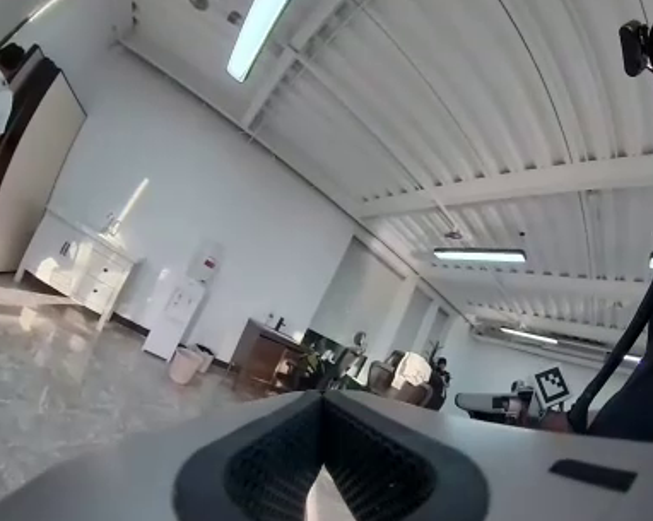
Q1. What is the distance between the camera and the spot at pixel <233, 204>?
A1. ~3129mm

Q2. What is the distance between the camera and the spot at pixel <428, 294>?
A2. ~5143mm

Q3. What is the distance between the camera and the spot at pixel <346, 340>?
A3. ~4299mm

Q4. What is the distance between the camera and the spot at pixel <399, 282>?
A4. ~4969mm

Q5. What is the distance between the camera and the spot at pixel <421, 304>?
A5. ~5084mm

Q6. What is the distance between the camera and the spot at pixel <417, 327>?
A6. ~5041mm

